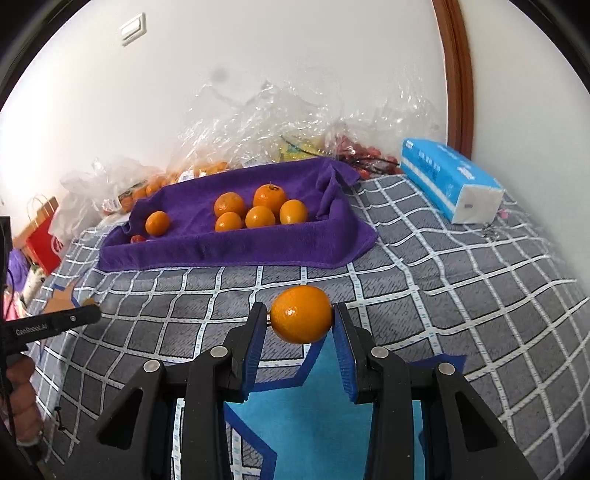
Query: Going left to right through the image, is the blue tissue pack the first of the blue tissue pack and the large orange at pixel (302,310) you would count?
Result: no
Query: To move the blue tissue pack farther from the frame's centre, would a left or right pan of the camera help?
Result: left
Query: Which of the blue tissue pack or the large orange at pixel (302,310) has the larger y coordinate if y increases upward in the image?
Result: the blue tissue pack
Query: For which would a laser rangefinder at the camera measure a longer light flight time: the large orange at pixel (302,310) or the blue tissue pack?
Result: the blue tissue pack
